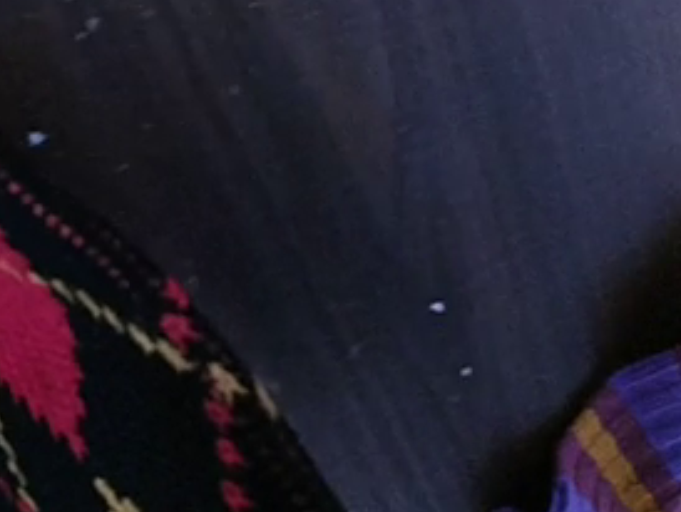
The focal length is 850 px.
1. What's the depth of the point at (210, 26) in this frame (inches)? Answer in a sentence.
The range from the camera to the point at (210, 26) is 7.2 in.
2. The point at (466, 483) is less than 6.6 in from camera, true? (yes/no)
no
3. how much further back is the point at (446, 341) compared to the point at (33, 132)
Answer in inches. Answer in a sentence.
The camera's distance to the point at (446, 341) is greater than its distance to the point at (33, 132) by 2.0 in.
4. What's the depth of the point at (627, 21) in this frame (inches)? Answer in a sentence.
The distance from the camera to the point at (627, 21) is 9.0 in.
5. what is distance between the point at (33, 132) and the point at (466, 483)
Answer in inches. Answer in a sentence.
Between the point at (33, 132) and the point at (466, 483), the distance is 6.0 in.
